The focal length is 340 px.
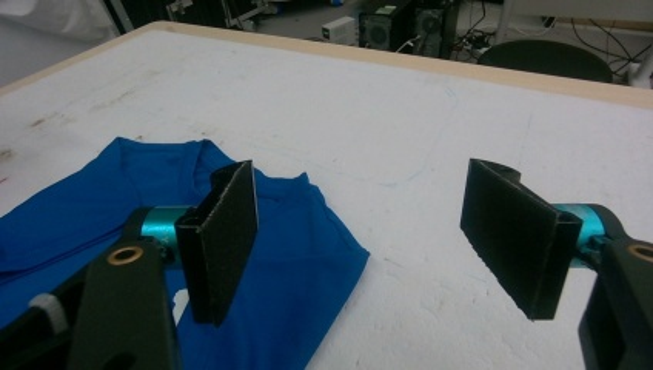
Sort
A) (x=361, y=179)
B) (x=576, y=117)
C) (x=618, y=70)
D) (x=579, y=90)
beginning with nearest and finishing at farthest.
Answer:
(x=361, y=179) < (x=576, y=117) < (x=579, y=90) < (x=618, y=70)

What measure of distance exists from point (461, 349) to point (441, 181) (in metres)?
0.13

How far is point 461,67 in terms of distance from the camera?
1.337ft

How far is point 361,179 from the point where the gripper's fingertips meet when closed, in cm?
17.6

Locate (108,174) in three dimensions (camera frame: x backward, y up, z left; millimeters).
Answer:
(-323, 9, 211)

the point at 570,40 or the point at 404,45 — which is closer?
the point at 404,45

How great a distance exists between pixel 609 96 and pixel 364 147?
0.25 m

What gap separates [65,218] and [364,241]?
256 mm

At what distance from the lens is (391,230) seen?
245 mm

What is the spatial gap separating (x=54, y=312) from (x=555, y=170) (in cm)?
31.8

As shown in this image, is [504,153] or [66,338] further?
[504,153]

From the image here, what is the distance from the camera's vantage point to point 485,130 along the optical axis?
31.6cm

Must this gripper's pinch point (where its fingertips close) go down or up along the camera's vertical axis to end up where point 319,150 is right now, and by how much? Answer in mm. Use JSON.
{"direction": "up", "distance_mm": 39}

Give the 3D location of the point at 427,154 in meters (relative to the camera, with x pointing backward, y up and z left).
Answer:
(-0.300, 0.026, -0.091)

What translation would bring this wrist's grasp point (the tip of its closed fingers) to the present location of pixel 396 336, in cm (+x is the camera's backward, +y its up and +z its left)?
(-8.0, -8.1, -3.2)

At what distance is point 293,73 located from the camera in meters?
0.44

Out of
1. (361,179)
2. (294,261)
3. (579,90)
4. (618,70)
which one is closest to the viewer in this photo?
(294,261)

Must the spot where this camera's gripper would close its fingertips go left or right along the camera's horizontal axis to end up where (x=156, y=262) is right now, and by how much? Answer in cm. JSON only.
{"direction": "left", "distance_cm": 4.1}

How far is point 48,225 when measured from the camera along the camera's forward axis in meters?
0.28

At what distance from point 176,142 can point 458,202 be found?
0.28 meters

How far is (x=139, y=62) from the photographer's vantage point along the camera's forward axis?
0.53 metres

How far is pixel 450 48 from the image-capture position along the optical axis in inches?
67.88

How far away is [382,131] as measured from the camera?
1.084 feet

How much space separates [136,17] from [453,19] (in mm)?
1629

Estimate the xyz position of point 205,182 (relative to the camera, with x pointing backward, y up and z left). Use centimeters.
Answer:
(-30.1, 0.2, 10.8)

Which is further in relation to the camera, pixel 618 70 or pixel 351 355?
pixel 618 70

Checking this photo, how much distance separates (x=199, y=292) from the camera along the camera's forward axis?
0.244 ft
